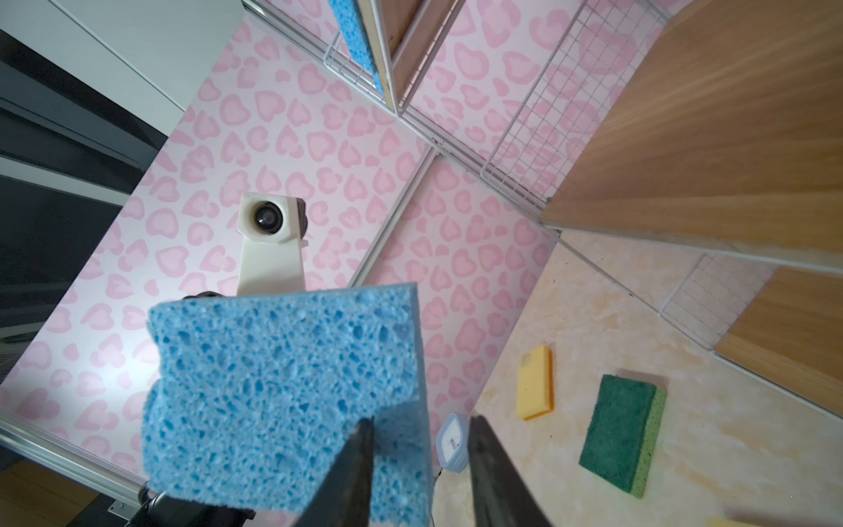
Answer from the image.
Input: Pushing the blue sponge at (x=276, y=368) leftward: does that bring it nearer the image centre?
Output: no
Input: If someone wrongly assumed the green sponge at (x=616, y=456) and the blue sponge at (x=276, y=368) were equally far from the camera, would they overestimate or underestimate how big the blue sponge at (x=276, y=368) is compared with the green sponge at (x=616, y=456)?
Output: overestimate
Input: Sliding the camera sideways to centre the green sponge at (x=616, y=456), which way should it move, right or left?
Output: right
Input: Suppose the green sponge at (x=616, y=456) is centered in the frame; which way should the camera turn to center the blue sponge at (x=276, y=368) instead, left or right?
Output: left
